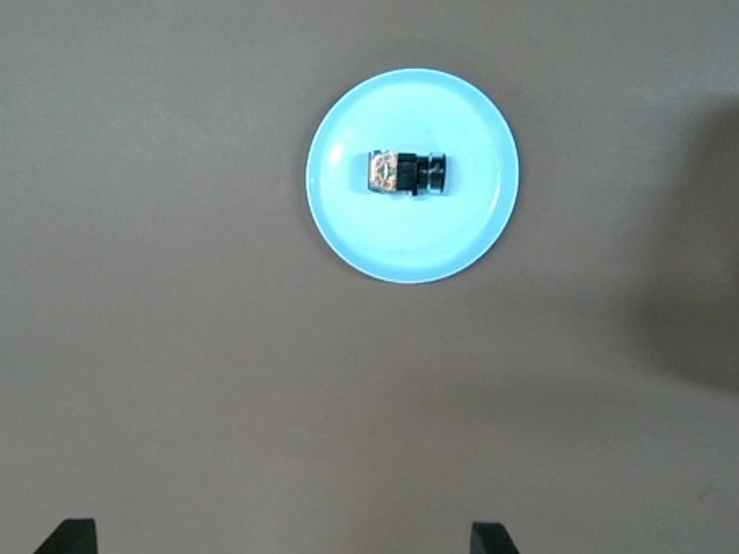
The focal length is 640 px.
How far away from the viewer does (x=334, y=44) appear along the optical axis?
0.572m

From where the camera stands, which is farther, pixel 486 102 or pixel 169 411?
pixel 169 411

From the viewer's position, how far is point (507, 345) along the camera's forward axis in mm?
602

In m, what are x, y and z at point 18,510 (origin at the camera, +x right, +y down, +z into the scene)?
(-0.376, 0.250, 0.636)

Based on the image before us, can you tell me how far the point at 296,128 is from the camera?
0.582m

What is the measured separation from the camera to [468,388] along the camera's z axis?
1.996 ft

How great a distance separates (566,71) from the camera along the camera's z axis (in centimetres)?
57.1

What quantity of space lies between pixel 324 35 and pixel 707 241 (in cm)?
38.6

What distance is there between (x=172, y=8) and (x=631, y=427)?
1.884 ft

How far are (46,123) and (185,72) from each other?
0.470 feet

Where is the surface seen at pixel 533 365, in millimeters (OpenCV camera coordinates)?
(153, 84, 604)

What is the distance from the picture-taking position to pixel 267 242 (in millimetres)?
595

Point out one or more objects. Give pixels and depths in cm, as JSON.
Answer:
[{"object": "switch", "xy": [404, 174], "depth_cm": 55.3}, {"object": "plate", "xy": [419, 245], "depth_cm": 58.5}]

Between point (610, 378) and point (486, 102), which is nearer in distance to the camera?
point (486, 102)

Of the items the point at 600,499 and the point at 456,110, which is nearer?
the point at 456,110

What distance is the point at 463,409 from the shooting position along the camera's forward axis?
2.005 feet

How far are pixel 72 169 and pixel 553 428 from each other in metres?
0.522

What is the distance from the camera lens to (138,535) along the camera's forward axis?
63.6 cm
